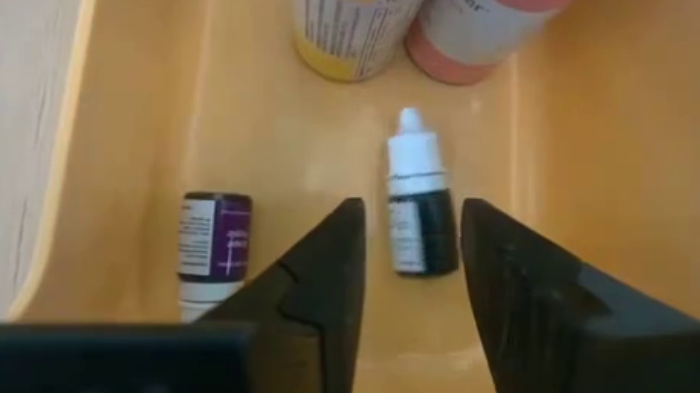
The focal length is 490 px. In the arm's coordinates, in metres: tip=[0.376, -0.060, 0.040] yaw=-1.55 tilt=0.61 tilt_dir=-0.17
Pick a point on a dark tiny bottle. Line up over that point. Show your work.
Dark tiny bottle: at (418, 201)
Going straight down, the gripper lands at: (393, 238)
Gap right in the picture ≈ 0.006 m
Gap up in the picture ≈ 0.011 m
Picture right, in the arm's axes = (cos(yaw), sin(yaw)) = (cos(-1.55), sin(-1.55)) = (0.021, -1.000)
Picture up, in the arm's axes = (-sin(yaw), cos(yaw)) = (1.000, 0.021)
Move = gap right · picture right + gap up · picture up = 0.006 · (0.021, -1.000) + 0.011 · (1.000, 0.021) = (0.011, -0.006) m
Goal = tip + move = (0.376, -0.060) + (0.011, -0.006) = (0.387, -0.066) m
Distance to move = √(0.011² + (-0.006)²) = 0.013 m
Lined up already (within 0.02 m)? 0.013 < 0.02, so yes
